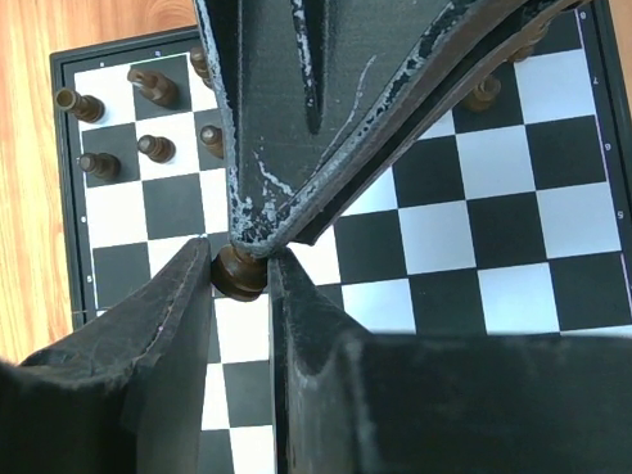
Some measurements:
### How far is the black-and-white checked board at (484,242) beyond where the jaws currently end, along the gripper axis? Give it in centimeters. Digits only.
8.1

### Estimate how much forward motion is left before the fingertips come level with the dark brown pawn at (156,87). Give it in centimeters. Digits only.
15.1

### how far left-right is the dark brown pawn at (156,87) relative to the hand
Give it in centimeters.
left: 5.2

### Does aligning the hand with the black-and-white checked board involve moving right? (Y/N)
Y

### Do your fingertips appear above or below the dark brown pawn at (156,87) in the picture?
below

